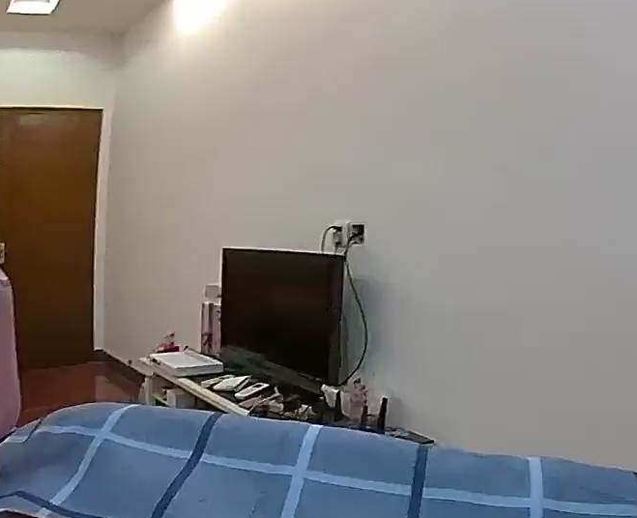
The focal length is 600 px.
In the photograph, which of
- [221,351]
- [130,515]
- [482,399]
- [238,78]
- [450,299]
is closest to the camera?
[130,515]

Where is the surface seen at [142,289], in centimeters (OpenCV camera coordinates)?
(-111.8, 15.6, 370.3)

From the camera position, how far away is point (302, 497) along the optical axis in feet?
1.55

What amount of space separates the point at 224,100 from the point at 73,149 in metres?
1.96

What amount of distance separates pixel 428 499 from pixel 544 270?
1137 millimetres

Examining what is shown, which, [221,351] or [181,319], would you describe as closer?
[221,351]

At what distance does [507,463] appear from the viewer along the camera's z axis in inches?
19.00

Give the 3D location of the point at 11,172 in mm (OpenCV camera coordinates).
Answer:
(-2264, -792, 4042)

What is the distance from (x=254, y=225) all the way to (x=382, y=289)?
86.9 cm

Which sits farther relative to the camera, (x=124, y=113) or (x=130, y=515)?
(x=124, y=113)

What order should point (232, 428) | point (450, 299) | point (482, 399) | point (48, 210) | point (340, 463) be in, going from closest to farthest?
point (340, 463), point (232, 428), point (482, 399), point (450, 299), point (48, 210)

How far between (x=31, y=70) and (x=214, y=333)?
2.98 meters

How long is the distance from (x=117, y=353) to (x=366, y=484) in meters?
3.94

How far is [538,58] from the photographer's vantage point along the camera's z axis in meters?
1.51

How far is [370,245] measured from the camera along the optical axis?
2.02 meters

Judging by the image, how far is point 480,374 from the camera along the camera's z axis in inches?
63.47

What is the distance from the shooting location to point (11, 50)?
402.2 centimetres

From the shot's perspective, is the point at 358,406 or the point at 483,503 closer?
the point at 483,503

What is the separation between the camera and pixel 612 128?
52.37 inches

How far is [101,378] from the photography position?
392.3 cm

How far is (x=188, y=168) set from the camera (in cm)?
321.2

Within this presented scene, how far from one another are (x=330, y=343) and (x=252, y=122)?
4.009 ft

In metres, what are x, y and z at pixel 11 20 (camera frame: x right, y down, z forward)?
(-2.282, -2.004, 3.891)
